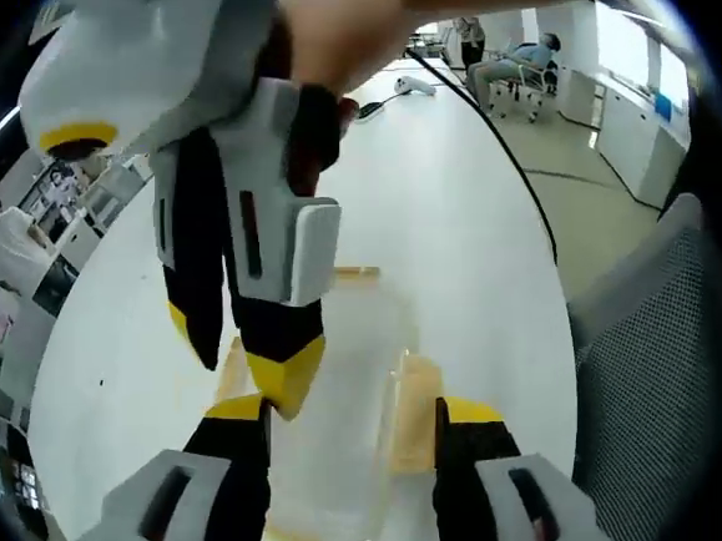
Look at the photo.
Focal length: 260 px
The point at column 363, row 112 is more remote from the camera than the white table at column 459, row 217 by 25.7 cm.
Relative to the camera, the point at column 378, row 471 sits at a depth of 15.4 cm.
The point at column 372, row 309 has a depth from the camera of 24.2 cm.
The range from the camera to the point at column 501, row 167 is 34.5 cm.
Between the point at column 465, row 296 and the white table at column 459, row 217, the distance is 10.9 cm.
